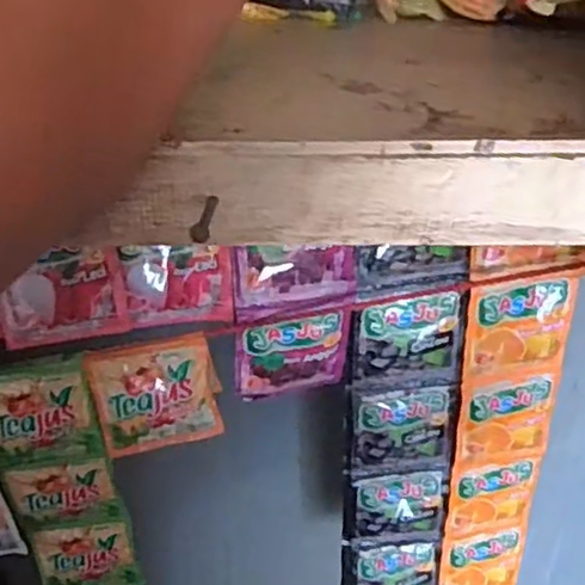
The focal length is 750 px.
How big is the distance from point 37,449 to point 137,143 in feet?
0.93

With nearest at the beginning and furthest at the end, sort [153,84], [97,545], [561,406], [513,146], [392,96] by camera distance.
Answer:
[153,84] → [513,146] → [392,96] → [97,545] → [561,406]

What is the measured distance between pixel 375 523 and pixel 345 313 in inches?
7.86

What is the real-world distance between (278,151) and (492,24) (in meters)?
0.23

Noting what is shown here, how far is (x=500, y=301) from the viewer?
1.635ft

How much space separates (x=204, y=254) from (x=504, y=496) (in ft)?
1.04

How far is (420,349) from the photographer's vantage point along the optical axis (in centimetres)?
49.8

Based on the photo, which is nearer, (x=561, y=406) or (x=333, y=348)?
(x=333, y=348)

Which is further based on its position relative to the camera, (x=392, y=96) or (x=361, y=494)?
(x=361, y=494)

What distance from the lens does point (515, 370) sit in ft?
1.73

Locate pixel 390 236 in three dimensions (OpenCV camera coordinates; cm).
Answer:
(3.6, -2.0, 28.4)

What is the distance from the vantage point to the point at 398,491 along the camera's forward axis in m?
0.56

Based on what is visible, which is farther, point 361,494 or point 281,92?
point 361,494

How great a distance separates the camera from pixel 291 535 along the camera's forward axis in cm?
74.5

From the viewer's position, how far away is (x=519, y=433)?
550 mm

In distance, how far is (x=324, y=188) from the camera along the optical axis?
0.27m

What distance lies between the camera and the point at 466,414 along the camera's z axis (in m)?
0.54

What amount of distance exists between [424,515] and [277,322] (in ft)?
0.72

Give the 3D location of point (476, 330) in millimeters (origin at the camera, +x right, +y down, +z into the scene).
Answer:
(121, 26, 506)

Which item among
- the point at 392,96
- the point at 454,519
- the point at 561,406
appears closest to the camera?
the point at 392,96

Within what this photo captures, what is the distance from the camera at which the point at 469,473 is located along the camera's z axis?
56.5 centimetres

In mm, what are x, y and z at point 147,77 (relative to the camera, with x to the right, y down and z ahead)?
(-43, -64, 230)

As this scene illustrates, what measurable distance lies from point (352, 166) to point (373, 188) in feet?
0.04
